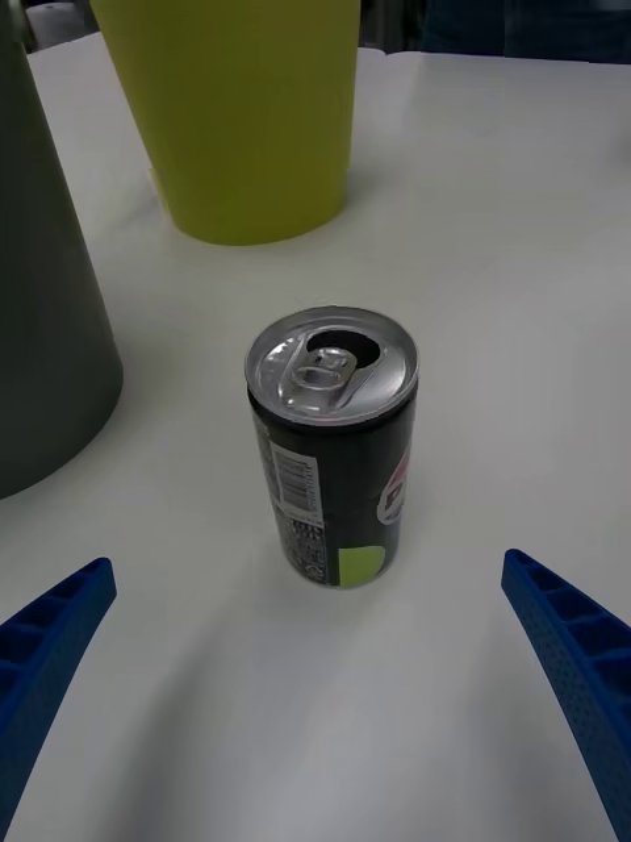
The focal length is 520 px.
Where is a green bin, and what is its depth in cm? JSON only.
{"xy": [237, 120], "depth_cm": 33.4}
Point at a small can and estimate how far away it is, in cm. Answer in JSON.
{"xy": [333, 447], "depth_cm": 14.6}
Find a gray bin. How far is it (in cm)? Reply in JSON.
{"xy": [40, 304], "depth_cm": 22.3}
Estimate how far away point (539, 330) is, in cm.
31.4
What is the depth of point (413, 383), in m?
0.149
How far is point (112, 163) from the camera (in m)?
0.536
